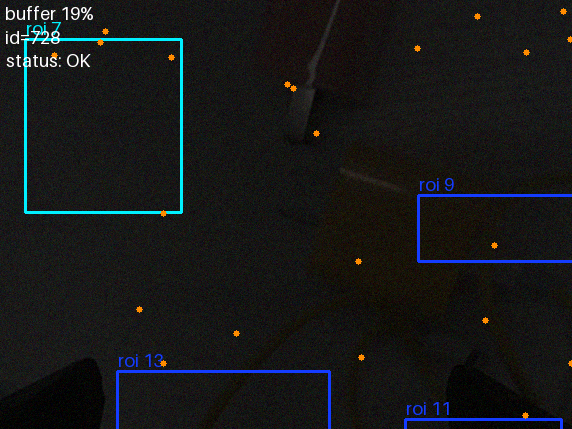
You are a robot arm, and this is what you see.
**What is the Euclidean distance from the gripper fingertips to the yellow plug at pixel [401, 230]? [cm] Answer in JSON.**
{"value_cm": 5.8}

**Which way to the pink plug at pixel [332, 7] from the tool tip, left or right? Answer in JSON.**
{"value": "right"}

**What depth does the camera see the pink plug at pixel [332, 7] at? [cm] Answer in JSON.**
{"value_cm": 15.5}

